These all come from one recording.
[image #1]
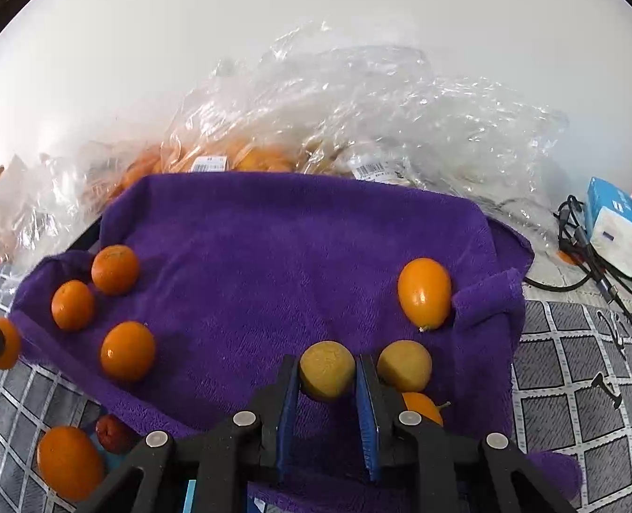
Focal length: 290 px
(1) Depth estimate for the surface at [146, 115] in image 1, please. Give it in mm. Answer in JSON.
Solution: {"answer_mm": 354}
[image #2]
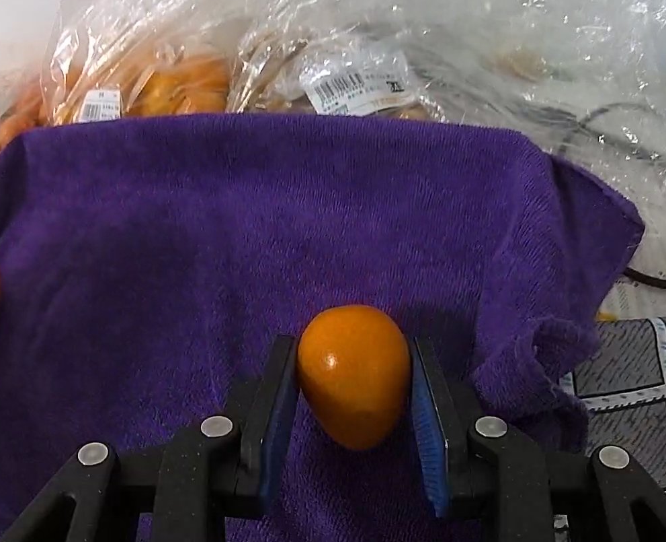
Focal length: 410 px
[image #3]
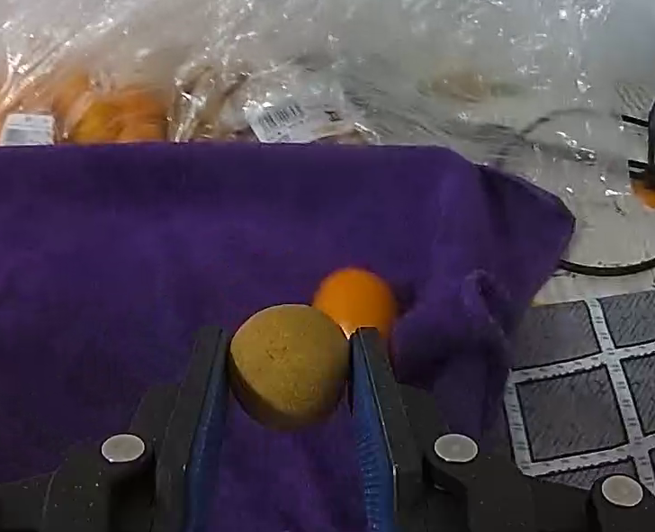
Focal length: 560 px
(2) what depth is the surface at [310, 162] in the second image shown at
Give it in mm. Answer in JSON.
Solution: {"answer_mm": 177}
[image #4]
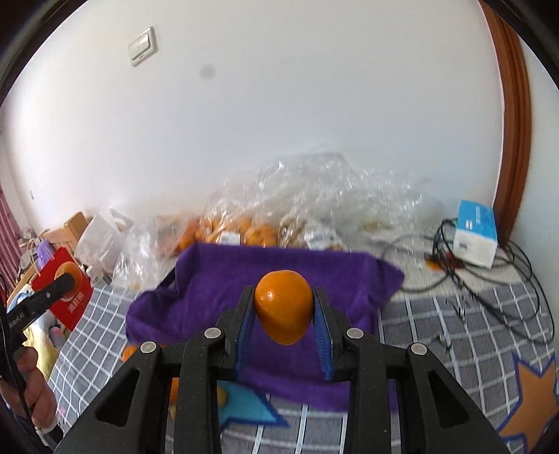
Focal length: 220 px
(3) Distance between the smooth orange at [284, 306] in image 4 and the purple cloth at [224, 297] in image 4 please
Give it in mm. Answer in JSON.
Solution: {"answer_mm": 248}
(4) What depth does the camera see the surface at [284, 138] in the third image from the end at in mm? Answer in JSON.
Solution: {"answer_mm": 177}
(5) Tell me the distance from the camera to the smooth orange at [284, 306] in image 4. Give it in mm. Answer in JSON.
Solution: {"answer_mm": 100}
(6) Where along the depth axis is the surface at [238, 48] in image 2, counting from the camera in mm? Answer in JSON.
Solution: {"answer_mm": 235}
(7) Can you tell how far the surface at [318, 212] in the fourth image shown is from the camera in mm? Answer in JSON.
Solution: {"answer_mm": 386}
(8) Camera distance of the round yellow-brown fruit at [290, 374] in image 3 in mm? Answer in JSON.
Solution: {"answer_mm": 105}
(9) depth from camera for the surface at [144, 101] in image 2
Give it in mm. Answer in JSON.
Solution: {"answer_mm": 222}
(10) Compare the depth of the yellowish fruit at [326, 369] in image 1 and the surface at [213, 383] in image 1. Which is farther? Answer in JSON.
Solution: {"answer": "surface at [213, 383] in image 1"}
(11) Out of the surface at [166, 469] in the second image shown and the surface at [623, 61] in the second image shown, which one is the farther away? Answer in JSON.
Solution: {"answer": "surface at [623, 61] in the second image shown"}
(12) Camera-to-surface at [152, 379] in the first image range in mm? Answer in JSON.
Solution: {"answer_mm": 134}
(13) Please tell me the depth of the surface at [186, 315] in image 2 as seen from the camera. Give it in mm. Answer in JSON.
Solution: {"answer_mm": 160}
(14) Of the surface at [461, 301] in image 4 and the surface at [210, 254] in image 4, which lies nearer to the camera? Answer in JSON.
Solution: {"answer": "surface at [461, 301] in image 4"}
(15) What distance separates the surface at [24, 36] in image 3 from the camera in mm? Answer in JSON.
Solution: {"answer_mm": 319}
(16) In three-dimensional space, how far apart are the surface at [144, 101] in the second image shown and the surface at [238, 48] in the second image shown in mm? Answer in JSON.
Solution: {"answer_mm": 70}
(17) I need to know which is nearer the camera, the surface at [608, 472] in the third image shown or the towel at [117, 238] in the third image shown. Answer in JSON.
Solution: {"answer": "surface at [608, 472] in the third image shown"}
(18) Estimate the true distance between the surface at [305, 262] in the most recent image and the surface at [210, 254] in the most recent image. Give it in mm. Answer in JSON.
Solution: {"answer_mm": 184}
